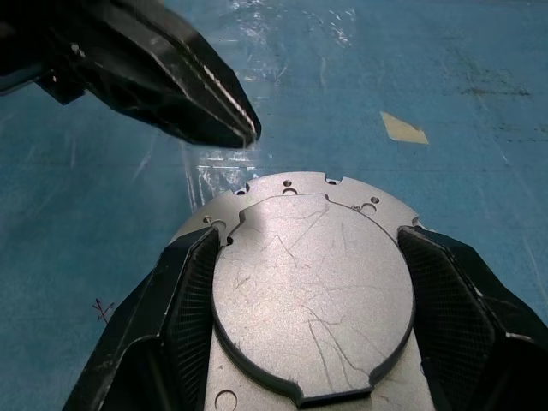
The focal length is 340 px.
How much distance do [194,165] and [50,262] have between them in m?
0.076

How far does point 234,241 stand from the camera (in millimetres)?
94

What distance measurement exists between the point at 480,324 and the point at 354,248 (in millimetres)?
35

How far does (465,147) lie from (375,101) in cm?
6.1

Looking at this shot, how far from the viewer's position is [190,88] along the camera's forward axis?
3.13 inches

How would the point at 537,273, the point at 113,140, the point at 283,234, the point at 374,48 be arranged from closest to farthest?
the point at 283,234 → the point at 537,273 → the point at 113,140 → the point at 374,48

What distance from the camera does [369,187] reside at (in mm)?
113

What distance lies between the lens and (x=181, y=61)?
0.267 ft

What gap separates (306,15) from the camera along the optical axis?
28.3 cm

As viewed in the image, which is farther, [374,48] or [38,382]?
[374,48]

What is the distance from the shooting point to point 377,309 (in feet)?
0.259

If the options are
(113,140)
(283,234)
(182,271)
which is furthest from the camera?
(113,140)

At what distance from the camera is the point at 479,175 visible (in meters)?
0.184

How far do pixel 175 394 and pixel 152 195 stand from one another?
111 millimetres

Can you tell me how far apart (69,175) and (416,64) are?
0.243 m

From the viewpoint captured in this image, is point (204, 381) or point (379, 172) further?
point (379, 172)

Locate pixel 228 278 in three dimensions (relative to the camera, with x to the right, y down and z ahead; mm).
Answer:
(-10, 18, 85)

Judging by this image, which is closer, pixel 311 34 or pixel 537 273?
pixel 537 273

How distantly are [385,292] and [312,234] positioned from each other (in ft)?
0.079

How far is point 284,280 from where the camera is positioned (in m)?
0.084

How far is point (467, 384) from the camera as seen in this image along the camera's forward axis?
0.065m

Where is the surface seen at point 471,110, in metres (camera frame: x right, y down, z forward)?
(0.133, -0.063, 0.220)

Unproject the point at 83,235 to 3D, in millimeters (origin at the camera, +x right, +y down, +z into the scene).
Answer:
(-80, 12, 145)
